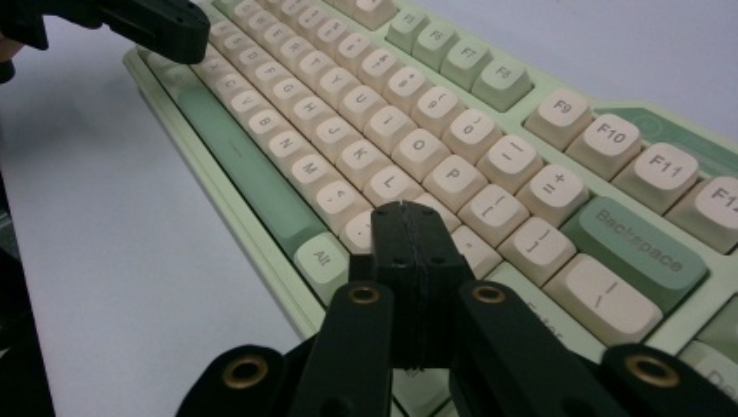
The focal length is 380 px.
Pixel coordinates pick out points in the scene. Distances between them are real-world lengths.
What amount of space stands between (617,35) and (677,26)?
3.0 centimetres

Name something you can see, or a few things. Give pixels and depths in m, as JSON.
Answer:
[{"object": "keyboard", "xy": [486, 131], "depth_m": 0.142}]

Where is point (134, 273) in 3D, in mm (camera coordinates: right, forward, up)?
(-109, 176, -31)

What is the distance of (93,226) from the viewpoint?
0.195 meters

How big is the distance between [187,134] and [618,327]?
19.2 cm

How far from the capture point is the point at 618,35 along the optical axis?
206 millimetres

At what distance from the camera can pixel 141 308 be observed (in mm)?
166

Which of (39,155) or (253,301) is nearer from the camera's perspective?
(253,301)

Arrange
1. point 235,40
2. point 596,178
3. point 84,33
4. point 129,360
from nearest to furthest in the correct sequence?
point 596,178 → point 129,360 → point 235,40 → point 84,33

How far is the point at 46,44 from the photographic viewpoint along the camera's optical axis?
177mm

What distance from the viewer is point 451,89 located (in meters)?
0.164

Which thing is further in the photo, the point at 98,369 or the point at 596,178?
the point at 98,369

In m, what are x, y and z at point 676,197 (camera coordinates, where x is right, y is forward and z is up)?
(0.097, 0.119, 0.003)

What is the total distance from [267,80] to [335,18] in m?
0.050

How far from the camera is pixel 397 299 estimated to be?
0.073 metres

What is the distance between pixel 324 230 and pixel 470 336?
8.8cm

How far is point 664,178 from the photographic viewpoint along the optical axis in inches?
4.65

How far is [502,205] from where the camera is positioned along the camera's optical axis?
129 mm
